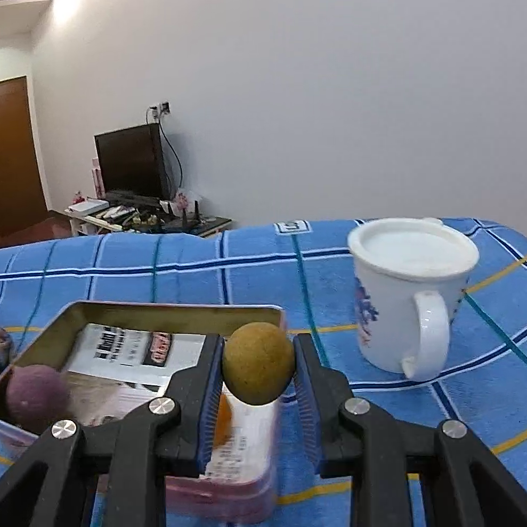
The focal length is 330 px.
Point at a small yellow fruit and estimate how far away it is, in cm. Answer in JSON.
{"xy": [258, 362], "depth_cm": 10.4}
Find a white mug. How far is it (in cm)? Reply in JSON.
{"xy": [412, 265], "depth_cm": 19.5}
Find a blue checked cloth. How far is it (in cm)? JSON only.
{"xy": [510, 383], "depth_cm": 17.5}
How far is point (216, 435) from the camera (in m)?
0.176
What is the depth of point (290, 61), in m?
1.145
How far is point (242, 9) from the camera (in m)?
1.157
